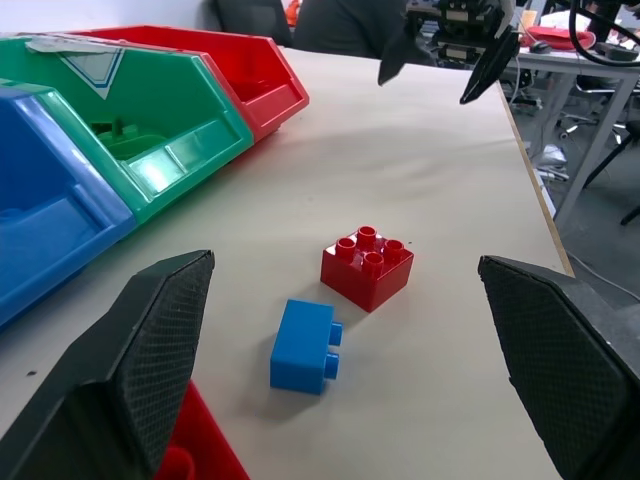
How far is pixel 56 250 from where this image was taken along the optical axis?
0.480ft

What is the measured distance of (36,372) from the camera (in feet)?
0.46

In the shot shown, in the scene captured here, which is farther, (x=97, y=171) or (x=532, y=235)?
(x=532, y=235)

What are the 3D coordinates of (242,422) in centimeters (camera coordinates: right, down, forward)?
(-2.5, 6.1, 13.1)

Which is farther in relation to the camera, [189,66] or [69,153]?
[189,66]

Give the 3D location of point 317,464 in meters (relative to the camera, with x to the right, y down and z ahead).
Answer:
(0.000, 0.068, 0.119)

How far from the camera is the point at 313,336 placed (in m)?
0.15

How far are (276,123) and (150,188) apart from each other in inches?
5.80

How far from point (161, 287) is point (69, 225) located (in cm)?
10.6

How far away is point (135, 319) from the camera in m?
0.07

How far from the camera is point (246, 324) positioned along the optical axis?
6.56 inches

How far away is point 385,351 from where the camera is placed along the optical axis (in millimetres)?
160

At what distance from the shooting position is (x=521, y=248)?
0.23 meters

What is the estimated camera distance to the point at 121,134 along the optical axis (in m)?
0.28

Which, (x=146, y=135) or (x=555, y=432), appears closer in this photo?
(x=555, y=432)

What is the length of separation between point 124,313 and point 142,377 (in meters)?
0.01

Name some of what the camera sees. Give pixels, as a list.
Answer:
- red bin (235, 75)

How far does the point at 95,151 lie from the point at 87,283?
0.200 feet
